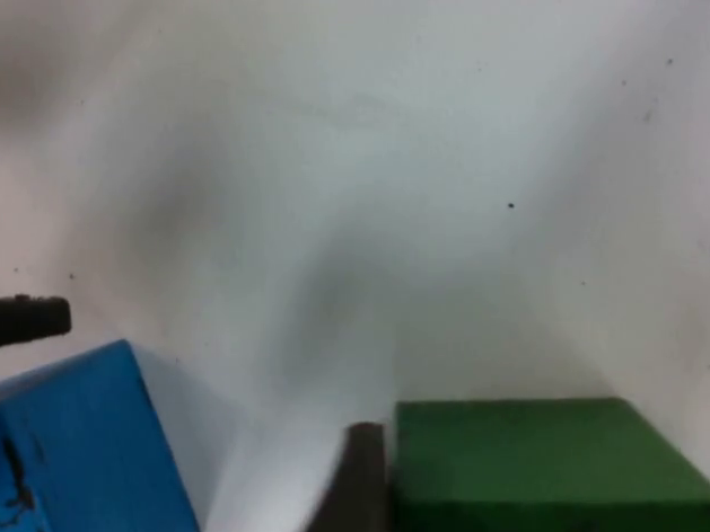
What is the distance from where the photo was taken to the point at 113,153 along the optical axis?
155 mm

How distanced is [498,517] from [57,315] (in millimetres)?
89

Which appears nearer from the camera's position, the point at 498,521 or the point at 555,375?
the point at 498,521

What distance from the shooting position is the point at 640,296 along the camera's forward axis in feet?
0.486

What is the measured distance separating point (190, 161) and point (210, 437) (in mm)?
63

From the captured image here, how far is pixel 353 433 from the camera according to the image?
0.113 metres

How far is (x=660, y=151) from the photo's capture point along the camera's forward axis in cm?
14.5

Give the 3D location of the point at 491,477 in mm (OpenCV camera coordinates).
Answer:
(22, 34, 111)

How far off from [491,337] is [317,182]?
5.1cm

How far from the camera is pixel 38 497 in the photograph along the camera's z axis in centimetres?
11.2

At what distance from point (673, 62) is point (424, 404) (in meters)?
0.089

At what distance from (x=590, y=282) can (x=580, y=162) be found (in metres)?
0.026

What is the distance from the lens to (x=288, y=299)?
0.154 m

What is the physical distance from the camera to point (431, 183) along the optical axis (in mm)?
150

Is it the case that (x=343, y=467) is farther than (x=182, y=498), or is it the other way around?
(x=182, y=498)

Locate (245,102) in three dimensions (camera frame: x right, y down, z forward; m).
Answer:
(-0.024, -0.036, 0.151)

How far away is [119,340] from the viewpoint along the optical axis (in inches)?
6.18

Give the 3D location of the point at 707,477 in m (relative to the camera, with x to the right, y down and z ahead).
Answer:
(0.076, 0.046, 0.150)

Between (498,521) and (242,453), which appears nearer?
(498,521)

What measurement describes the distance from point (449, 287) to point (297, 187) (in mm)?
40

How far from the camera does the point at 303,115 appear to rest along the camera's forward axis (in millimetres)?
151
